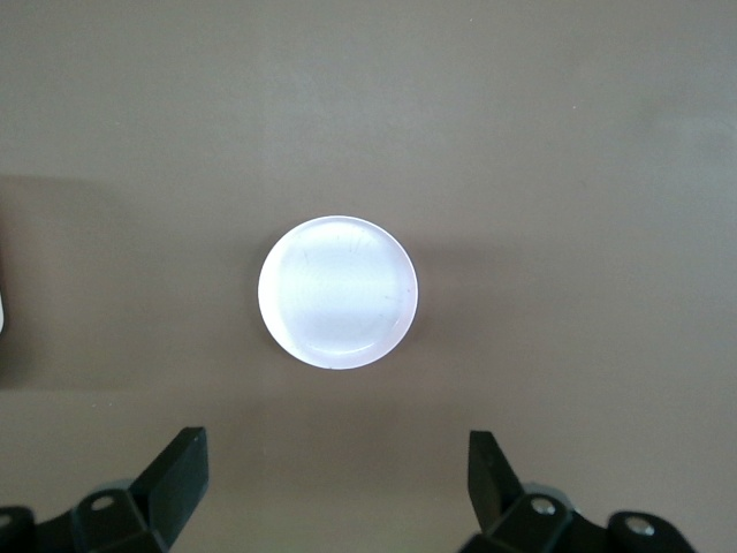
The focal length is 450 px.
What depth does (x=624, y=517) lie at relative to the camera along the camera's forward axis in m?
0.099

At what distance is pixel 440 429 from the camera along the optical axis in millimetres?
582

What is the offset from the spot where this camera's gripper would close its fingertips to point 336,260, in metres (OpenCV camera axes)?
(-0.030, -0.081, 0.361)

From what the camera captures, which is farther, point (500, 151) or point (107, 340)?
point (107, 340)

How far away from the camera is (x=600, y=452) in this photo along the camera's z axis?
1.966 ft

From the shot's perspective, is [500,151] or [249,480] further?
[249,480]

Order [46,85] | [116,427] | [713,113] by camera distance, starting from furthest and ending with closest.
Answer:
[116,427] → [713,113] → [46,85]

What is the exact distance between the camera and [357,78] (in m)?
0.484

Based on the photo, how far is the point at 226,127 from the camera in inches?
19.31

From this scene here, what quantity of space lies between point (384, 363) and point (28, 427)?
46.0 cm

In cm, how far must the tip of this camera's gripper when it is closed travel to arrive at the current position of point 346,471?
47.1

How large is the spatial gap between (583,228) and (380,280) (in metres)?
0.250

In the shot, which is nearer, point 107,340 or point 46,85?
point 46,85

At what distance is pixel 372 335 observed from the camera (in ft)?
1.791

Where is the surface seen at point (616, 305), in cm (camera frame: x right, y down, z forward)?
(30.7, 3.4, 55.3)

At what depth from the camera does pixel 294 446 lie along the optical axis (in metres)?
0.580

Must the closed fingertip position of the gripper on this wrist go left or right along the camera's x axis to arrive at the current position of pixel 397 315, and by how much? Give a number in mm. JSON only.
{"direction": "right", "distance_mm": 43}

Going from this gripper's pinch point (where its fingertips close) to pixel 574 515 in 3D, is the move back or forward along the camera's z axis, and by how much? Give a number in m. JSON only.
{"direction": "back", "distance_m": 0.059}

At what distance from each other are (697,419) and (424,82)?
1.856 feet

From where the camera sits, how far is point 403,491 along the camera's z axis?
601 mm

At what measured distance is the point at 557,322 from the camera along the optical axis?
556 millimetres

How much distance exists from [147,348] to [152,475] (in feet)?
1.570

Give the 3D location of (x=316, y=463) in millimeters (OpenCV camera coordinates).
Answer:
(-73, 244, 587)

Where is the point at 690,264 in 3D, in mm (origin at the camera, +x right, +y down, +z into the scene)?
(394, -18, 545)

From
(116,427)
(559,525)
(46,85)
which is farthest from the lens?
(116,427)

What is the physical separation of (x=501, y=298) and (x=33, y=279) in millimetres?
558

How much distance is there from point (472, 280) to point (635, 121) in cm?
25.7
